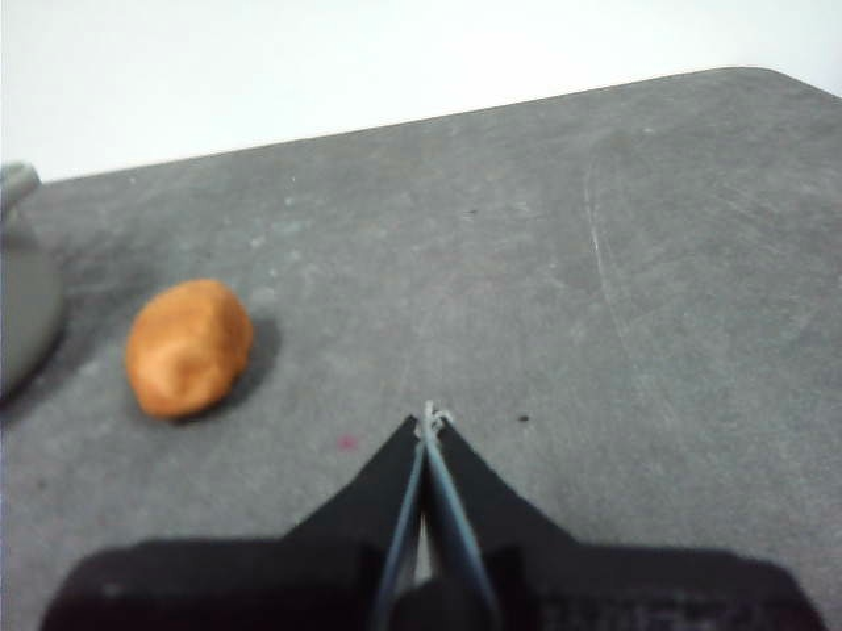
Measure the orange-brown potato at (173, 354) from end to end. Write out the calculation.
Real size ≈ 7.5 cm
Endpoints: (127, 374), (251, 321)
Apparent size = √((251 - 127)² + (374 - 321)²) = 135 px
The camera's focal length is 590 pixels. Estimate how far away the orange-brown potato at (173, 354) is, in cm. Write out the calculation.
Distance = focal length · real size / apparent size = 590 · 7.5 / 135 = 32.8 cm
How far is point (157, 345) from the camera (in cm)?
30.3
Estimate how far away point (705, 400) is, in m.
0.285
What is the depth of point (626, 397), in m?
0.294
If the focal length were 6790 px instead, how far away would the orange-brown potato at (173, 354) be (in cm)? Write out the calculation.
Distance = focal length · real size / apparent size = 6790 · 7.5 / 135 = 377.2 cm
